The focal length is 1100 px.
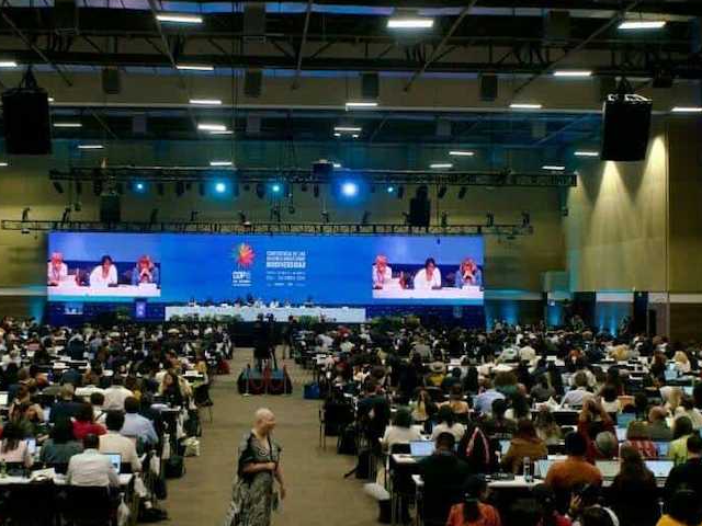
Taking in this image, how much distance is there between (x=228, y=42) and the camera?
24604mm

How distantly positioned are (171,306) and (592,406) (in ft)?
97.4

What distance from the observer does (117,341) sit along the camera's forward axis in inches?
965

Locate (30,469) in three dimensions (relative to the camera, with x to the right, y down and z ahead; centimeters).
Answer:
(-266, 171, 902)

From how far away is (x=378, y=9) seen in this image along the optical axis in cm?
2207

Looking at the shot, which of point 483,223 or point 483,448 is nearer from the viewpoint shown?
point 483,448

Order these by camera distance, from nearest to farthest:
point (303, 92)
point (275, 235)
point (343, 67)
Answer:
point (343, 67) < point (303, 92) < point (275, 235)

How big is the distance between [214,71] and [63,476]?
21.0m

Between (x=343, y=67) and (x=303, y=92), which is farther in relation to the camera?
(x=303, y=92)

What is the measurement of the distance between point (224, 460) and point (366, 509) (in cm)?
373

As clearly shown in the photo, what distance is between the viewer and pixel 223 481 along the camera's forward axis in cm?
1322

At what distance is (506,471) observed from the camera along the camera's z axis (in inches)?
374

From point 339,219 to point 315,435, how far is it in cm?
2652

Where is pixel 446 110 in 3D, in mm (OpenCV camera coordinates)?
(2649, -4240, 30713)

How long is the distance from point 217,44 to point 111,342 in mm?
7097

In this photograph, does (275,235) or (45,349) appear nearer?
(45,349)

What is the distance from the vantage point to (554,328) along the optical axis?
129 feet

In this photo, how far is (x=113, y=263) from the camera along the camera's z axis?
40.2 meters

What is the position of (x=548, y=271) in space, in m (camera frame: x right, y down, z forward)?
(7.73, 0.32, 43.66)

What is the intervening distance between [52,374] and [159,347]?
2.97 m

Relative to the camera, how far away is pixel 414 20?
1816 cm

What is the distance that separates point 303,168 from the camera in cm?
4273

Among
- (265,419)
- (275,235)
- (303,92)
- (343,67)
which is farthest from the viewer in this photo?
(275,235)
